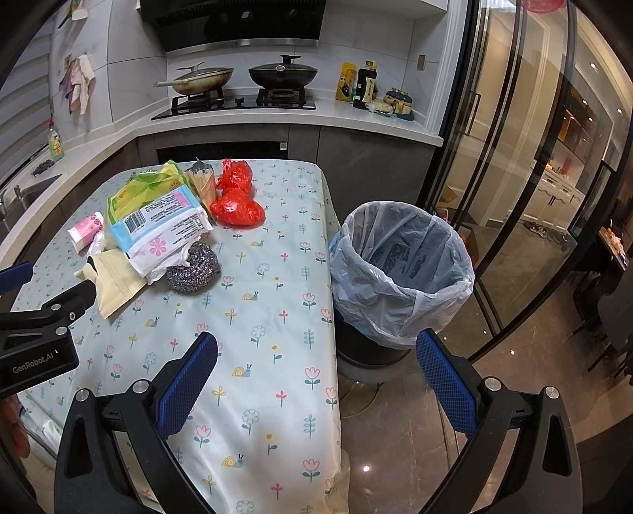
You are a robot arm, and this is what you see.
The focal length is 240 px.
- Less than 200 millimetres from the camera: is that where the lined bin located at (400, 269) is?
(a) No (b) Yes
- (a)
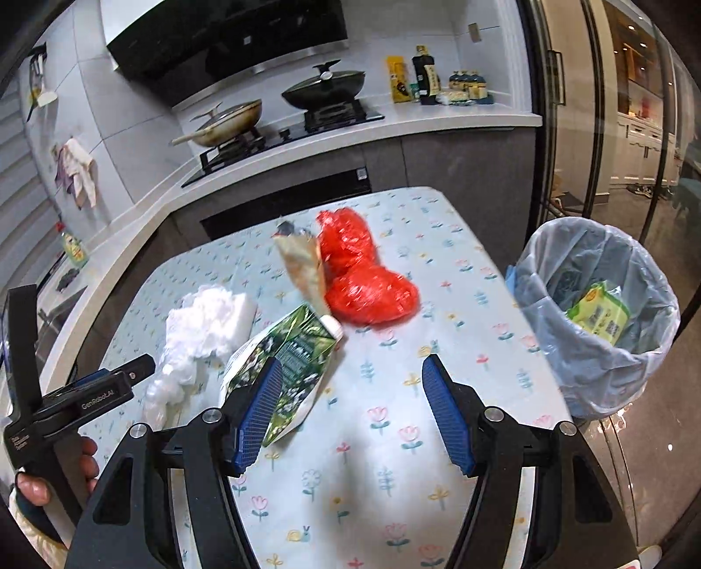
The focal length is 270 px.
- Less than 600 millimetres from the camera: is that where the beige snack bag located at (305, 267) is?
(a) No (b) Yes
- (b)
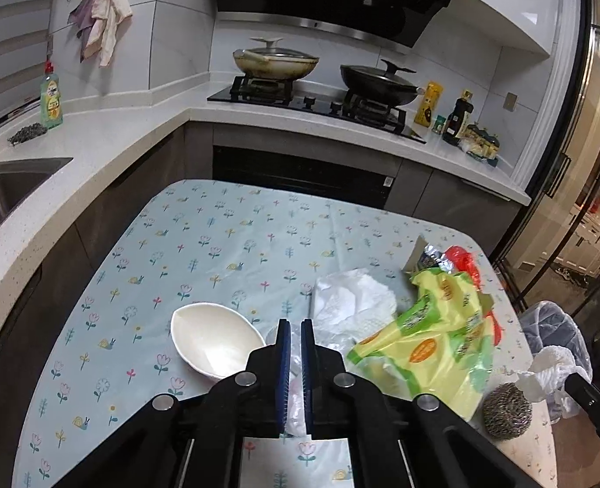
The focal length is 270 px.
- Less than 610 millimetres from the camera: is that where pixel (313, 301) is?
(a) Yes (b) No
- (a)
